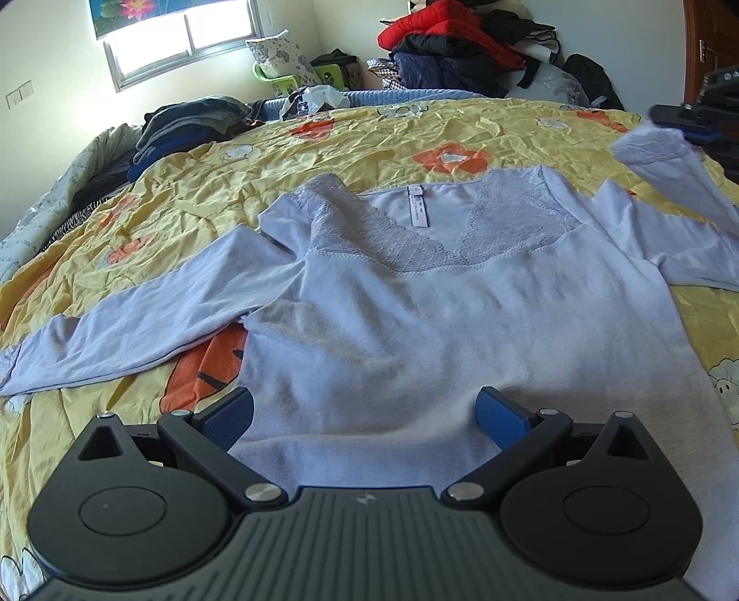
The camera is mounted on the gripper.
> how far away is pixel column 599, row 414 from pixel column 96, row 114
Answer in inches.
92.5 inches
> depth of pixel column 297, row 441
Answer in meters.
0.154 meters
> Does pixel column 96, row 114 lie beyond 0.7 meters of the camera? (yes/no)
yes
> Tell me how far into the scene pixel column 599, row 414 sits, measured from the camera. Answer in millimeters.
136 millimeters
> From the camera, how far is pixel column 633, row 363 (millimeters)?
152 millimeters
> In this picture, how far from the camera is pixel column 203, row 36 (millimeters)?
1584 millimeters
